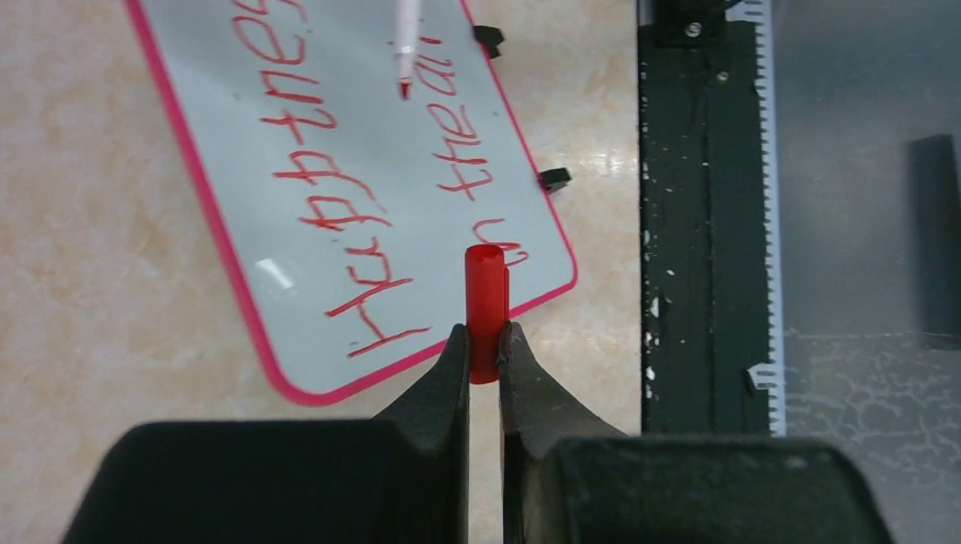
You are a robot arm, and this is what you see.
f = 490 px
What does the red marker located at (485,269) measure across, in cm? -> It's about 1.1 centimetres across.
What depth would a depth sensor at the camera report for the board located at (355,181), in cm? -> Roughly 28.8 centimetres from the viewpoint.
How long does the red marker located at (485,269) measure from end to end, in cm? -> I make the red marker located at (485,269) about 4.0 centimetres.
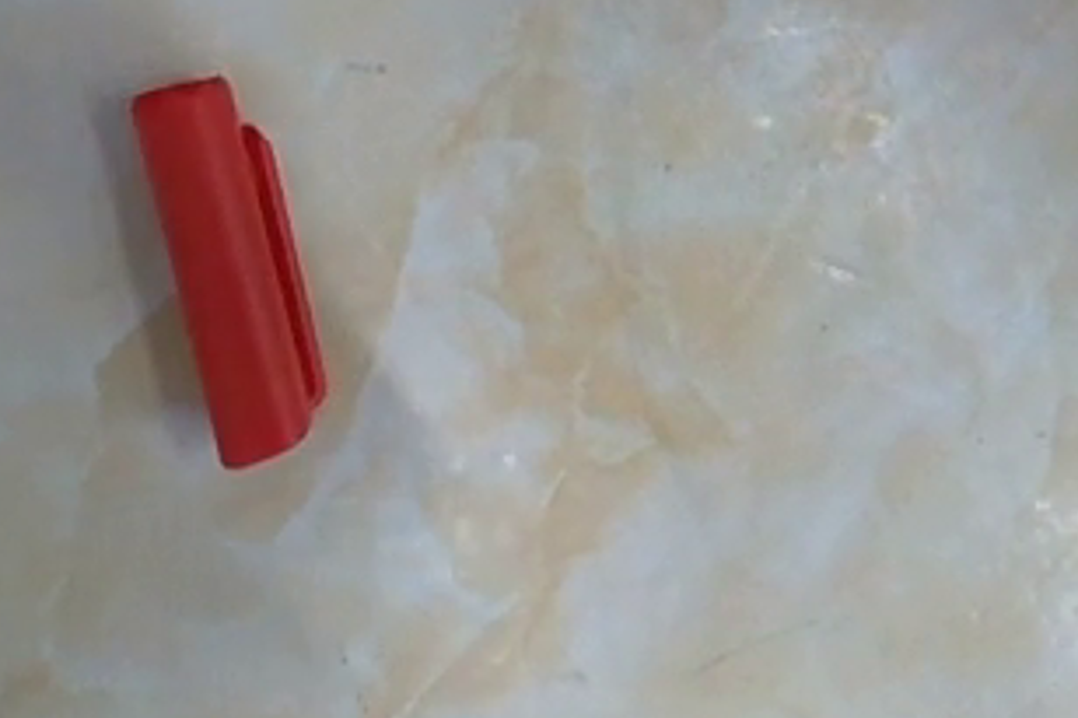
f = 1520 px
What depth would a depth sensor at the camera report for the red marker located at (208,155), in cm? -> Roughly 16.2 centimetres from the viewpoint.
